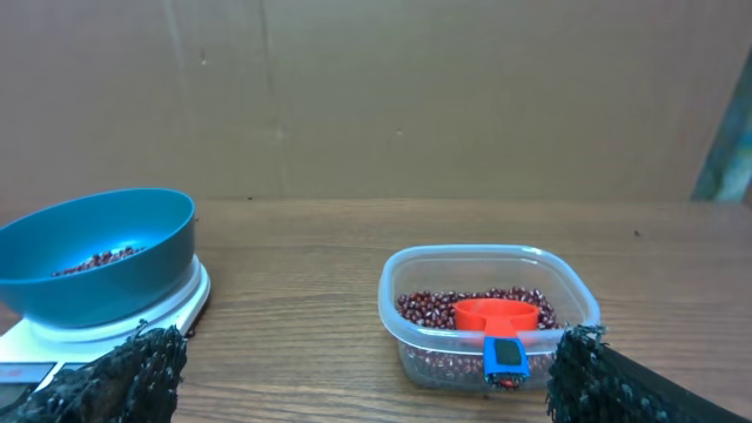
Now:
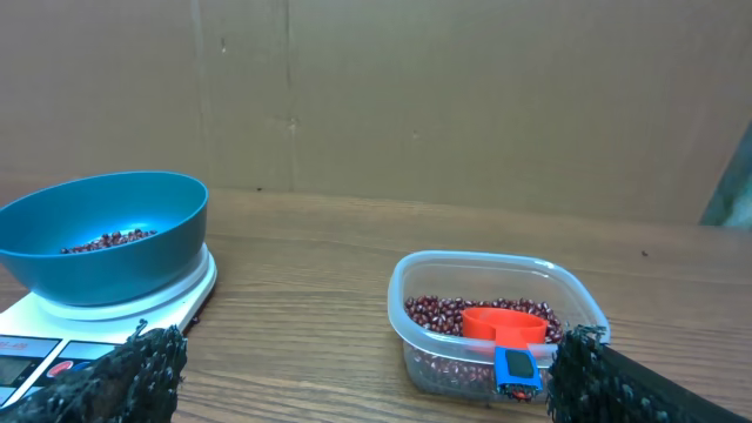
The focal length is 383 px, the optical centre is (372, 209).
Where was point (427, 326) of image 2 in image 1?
[420, 321]
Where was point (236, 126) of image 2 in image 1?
[222, 137]
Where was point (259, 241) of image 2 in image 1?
[252, 250]
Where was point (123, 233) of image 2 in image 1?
[114, 252]
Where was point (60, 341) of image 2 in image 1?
[55, 364]
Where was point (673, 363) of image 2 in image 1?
[669, 340]
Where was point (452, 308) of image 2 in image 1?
[446, 302]
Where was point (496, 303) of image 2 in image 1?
[489, 294]
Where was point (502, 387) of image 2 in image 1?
[490, 376]
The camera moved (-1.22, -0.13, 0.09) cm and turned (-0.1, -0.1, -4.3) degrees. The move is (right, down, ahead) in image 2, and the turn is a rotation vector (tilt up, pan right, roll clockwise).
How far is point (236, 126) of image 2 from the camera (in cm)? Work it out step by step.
Same point in image 1: (222, 137)
Lens distortion: small
Without the rotation = (222, 137) rotated by (0.1, 0.1, 4.3) degrees = (229, 125)
Disparity in x = 229 - 236 = -7 px, too small to triangulate
Estimated depth ≈ 60.9 cm
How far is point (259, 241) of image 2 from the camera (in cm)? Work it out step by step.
Same point in image 1: (252, 250)
Lens distortion: small
Without the rotation = (252, 250) rotated by (0.1, 0.1, 4.3) degrees = (250, 240)
Disparity in x = 250 - 259 = -9 px, too small to triangulate
Estimated depth ≈ 49.6 cm
